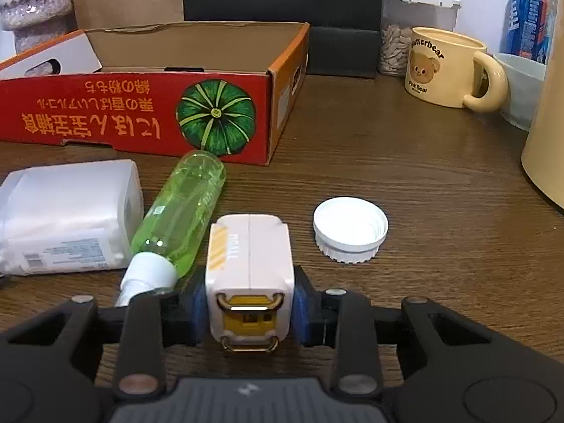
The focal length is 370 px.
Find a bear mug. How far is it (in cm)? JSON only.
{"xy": [447, 68], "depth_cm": 36.2}
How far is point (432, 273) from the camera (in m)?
0.185
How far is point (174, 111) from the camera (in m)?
0.267
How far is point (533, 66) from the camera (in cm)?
36.5
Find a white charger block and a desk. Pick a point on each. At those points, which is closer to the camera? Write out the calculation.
White charger block: pixel (249, 256), depth ≈ 13.2 cm
Desk: pixel (425, 176), depth ≈ 26.5 cm
Depths: 13.2 < 26.5
Closer to the camera: white charger block
